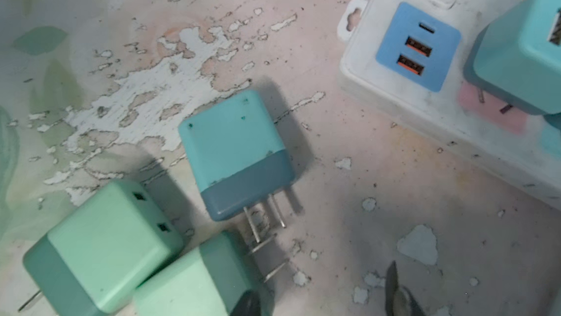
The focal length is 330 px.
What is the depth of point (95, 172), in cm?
17.0
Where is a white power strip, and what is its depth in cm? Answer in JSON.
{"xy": [511, 144], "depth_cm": 15.5}
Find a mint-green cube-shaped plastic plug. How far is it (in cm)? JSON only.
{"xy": [114, 241], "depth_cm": 13.9}
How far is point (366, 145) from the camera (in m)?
0.18
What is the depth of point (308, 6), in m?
0.20
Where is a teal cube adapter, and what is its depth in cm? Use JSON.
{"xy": [554, 58], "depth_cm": 11.3}
